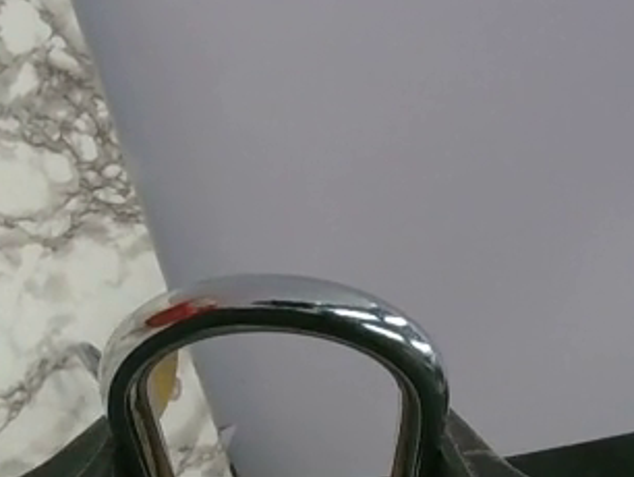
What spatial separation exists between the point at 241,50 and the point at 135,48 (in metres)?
0.096

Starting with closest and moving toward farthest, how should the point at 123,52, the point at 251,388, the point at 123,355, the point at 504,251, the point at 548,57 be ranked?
the point at 123,355
the point at 548,57
the point at 504,251
the point at 123,52
the point at 251,388

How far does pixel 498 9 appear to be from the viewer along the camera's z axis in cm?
61.1

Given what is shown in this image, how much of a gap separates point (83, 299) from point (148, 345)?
0.509m

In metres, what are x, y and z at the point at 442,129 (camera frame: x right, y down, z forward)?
(0.098, -0.084, 0.647)

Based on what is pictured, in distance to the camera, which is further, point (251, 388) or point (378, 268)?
point (251, 388)

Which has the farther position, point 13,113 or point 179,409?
point 179,409

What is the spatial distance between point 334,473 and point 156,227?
0.939 feet

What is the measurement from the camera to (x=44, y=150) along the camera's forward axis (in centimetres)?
59.3

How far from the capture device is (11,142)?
1.843 feet

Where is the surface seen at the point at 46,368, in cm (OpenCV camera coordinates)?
(-18.3, 8.8, 54.4)

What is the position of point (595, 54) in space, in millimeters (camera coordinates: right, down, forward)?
(202, -132, 599)

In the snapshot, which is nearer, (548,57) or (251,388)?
(548,57)

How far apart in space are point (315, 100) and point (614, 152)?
0.236m

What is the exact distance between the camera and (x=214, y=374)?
0.764 metres

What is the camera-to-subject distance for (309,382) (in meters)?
0.740

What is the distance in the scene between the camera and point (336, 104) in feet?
2.189

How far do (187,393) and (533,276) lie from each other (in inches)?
12.19

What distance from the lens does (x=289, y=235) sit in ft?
2.328

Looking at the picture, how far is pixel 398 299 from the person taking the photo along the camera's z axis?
2.276ft

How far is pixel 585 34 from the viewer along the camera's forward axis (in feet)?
1.962

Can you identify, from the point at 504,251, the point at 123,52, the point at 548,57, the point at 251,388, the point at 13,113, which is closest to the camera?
the point at 13,113

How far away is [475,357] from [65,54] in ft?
1.349
